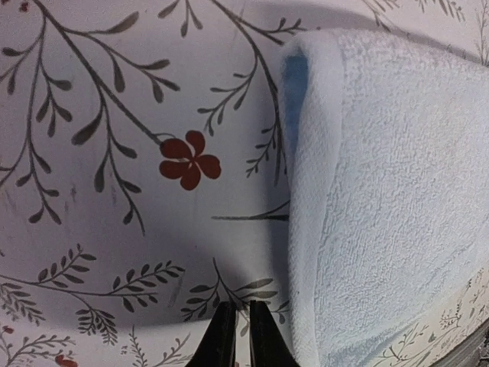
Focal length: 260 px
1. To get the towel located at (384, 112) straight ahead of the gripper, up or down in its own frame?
up
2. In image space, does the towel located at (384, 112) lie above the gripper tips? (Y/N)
Y
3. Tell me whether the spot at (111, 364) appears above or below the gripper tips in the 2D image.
below
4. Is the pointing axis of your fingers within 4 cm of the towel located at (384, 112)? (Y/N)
N
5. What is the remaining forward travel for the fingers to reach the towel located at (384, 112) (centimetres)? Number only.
2.7
